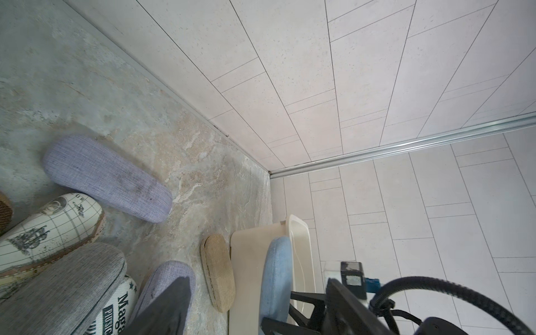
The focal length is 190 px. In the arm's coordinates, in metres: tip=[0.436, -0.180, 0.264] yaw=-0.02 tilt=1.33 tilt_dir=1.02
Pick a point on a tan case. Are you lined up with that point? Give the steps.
Tan case: at (217, 275)
Where the gripper would land if it went straight down: (81, 286)
Offset right in the picture ≈ 0.249 m
Offset up in the picture ≈ 0.022 m
Picture right, in the arm's axes = (cos(yaw), sin(yaw)) = (cos(-0.02), sin(-0.02)) = (1.000, -0.020)
Picture up, in the arm's axes = (-sin(yaw), cos(yaw)) = (0.020, 1.000)
Move = offset right × picture right + offset up × picture up = 0.249 × (1.000, -0.020) + 0.022 × (0.020, 1.000) = (0.249, 0.017) m
Goal = tip + move = (0.436, -0.180) + (0.249, 0.017) = (0.685, -0.163) m
Distance to move = √(0.249² + 0.017²) = 0.250 m
Lined up (within 0.02 m)? 0.250 ≥ 0.02, so no
